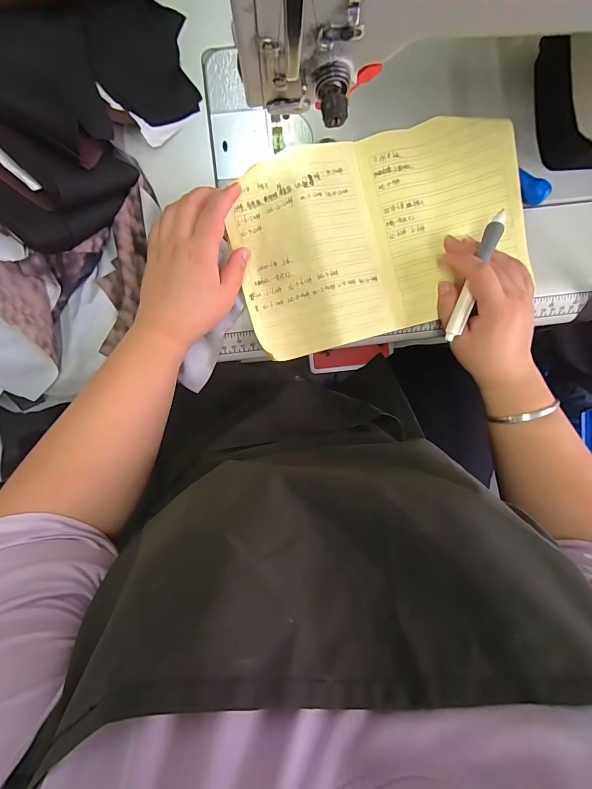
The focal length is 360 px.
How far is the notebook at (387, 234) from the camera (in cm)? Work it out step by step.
Edge pixels: (230, 244), (518, 171)
Physical size across the line of sight ≈ 29.4 cm
Size in the image = √((518 - 230)² + (244 - 171)²) = 297 px
Distance = focal length · physical size / size in the image = 360 · 29.4 / 297 = 35.6 cm
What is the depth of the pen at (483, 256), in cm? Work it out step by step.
Edge pixels: (502, 211), (449, 342)
Physical size across the line of sight ≈ 13.3 cm
Size in the image = √((502 - 449)² + (342 - 211)²) = 141 px
Distance = focal length · physical size / size in the image = 360 · 13.3 / 141 = 34.0 cm
